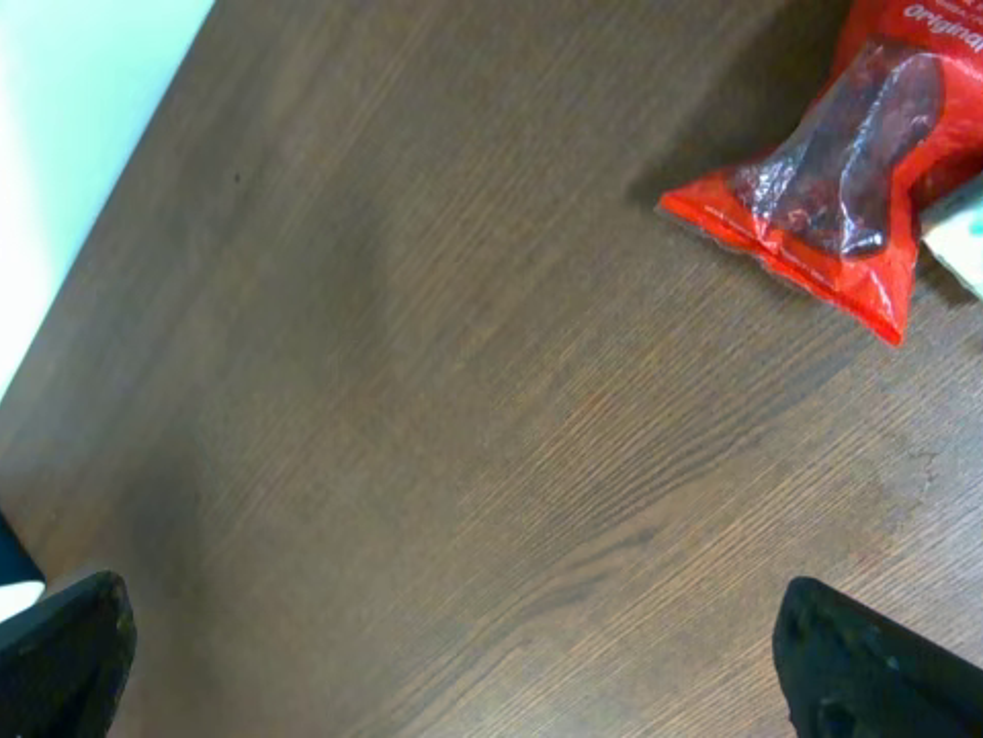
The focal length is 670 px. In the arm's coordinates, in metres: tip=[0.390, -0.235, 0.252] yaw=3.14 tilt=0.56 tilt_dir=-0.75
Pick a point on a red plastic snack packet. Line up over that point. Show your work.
Red plastic snack packet: pixel (963, 72)
Spot straight below the gripper: (669, 411)
Error right in the image ~ 0.101 m
Error up in the image ~ 0.129 m
Image right, in the arm's axes = (cos(yaw), sin(yaw)) = (cos(3.14), sin(3.14)) = (-1.000, 0.002)
Image up, in the arm's axes = (-sin(yaw), cos(yaw)) = (-0.002, -1.000)
Move = error right * image right + error up * image up = 0.101 * (-1.000, 0.002) + 0.129 * (-0.002, -1.000) = (-0.101, -0.129) m
Target = tip + move = (0.390, -0.235) + (-0.101, -0.129) = (0.289, -0.364) m
Distance to move = sqrt((-0.101)**2 + (-0.129)**2) = 0.164 m
Lined up before the move (within 0.02 m)? 0.164 >= 0.02, so no
